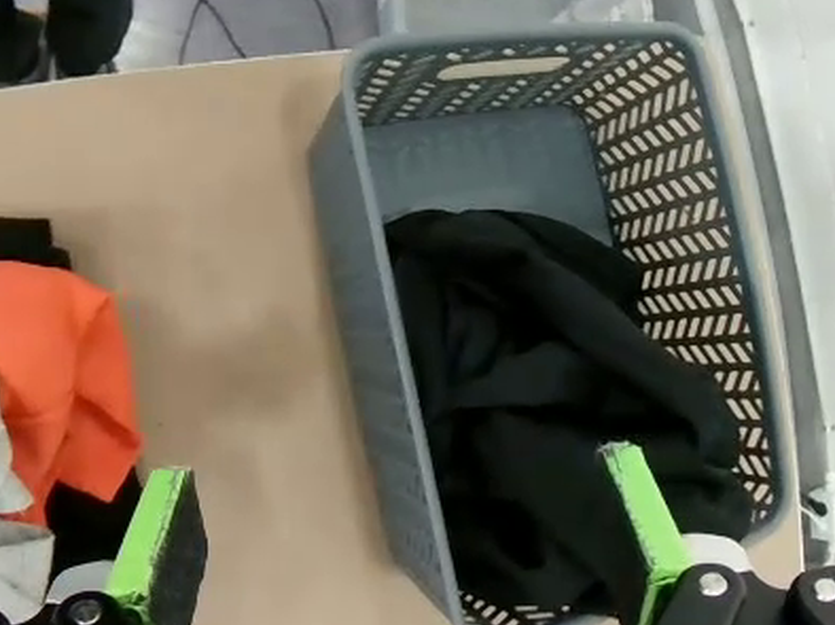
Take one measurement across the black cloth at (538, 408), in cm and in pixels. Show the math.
True size: about 13.0 cm
Endpoints: (426, 432), (708, 373)
Apparent size = sqrt((708 - 426)^2 + (432 - 373)^2) = 288 px
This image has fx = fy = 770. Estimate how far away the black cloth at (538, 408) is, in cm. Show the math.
Distance = focal length * true size / apparent size = 770 * 13.0 / 288 = 34.8 cm
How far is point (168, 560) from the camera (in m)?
0.115
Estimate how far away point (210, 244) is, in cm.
43.5
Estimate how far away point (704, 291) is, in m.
0.443
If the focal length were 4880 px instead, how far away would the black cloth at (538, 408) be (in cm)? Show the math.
Distance = focal length * true size / apparent size = 4880 * 13.0 / 288 = 220.3 cm
